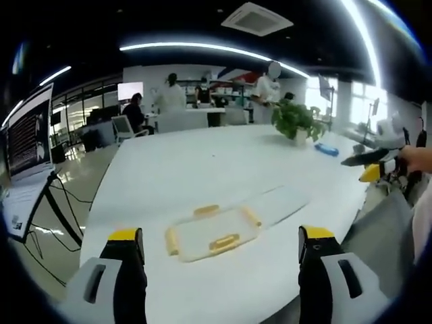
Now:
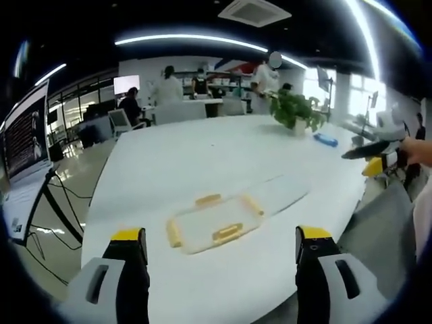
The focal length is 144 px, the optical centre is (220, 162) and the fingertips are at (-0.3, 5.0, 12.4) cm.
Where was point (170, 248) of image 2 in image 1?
[167, 255]
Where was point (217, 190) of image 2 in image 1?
[216, 200]
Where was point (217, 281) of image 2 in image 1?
[212, 289]
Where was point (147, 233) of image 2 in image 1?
[145, 235]
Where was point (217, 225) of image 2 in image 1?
[214, 235]
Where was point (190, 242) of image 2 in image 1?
[187, 251]
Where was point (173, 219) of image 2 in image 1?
[172, 227]
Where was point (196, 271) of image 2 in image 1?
[192, 279]
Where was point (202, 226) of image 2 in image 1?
[200, 236]
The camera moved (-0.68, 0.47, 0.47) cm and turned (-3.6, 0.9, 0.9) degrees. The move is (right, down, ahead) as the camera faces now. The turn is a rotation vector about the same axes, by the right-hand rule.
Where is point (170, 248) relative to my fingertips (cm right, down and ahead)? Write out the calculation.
In image 1: (167, 255)
Lens distortion: too large to triangulate
Depth by eye ≈ 22.1 cm
Right of the camera ≈ -9.4 cm
Down from the camera ≈ 16.1 cm
From the fingertips = (right, down, depth) - fingertips = (-9.4, 16.1, 22.1) - (-0.3, 5.0, 12.4) = (-9.1, 11.1, 9.7) cm
Between the fingers? no
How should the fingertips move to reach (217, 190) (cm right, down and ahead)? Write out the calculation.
In image 1: (216, 200)
Lens distortion: small
With the camera's turn undone = (216, 200) rotated by (3.6, -0.9, -0.9) degrees = (214, 191)
Disparity in x = 214 - 217 = -3 px, too small to triangulate
Depth by eye ≈ 37.7 cm
Right of the camera = (x - centre x) · depth / focal length = (217 - 220) · 37.7 / 144 = -0.8 cm
Down from the camera = (y - centre y) · depth / focal length = (190 - 162) · 37.7 / 144 = 7.3 cm
From the fingertips = (right, down, depth) - fingertips = (-0.8, 7.3, 37.7) - (-0.3, 5.0, 12.4) = (-0.5, 2.3, 25.3) cm
Between the fingers? no
